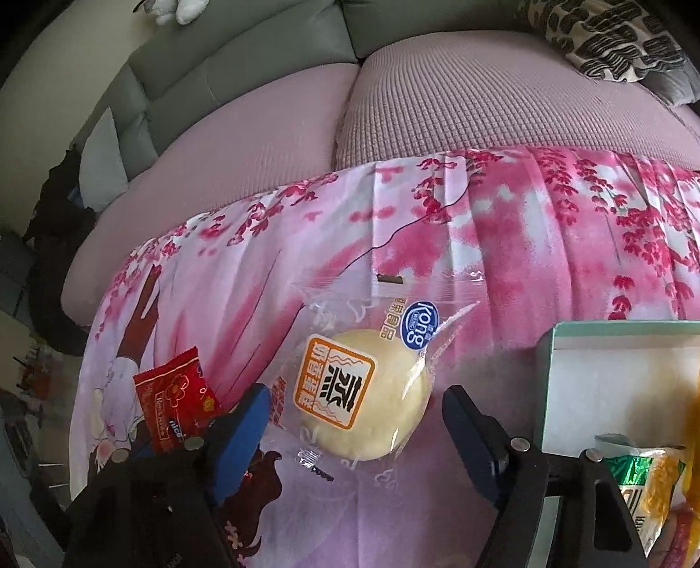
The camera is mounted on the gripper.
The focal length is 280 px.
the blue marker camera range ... blue marker not visible
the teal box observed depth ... 9.4cm
